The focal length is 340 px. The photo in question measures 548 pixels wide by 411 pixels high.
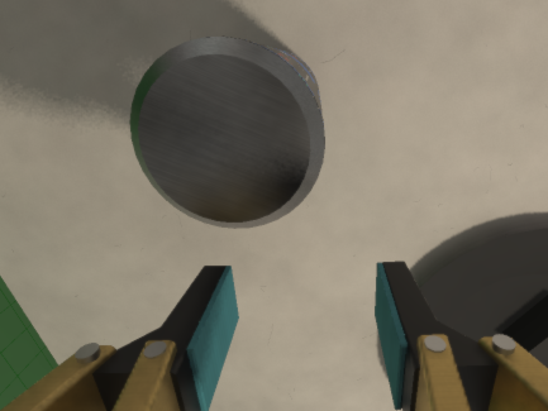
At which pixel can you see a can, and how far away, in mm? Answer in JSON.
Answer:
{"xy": [229, 130], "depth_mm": 90}

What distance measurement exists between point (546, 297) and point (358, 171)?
190 mm

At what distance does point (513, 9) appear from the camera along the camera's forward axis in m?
0.176

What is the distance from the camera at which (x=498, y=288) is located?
0.246m

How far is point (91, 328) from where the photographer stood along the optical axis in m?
0.310

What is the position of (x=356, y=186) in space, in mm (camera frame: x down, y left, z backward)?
(-13, -60, -231)

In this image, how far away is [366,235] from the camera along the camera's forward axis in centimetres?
24.5

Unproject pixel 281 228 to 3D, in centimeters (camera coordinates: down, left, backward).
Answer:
(1.7, -0.8, -25.1)

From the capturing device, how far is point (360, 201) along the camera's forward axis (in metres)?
0.235

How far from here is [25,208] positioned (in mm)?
268

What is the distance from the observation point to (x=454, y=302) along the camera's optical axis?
0.252 m

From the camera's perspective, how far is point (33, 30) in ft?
0.716
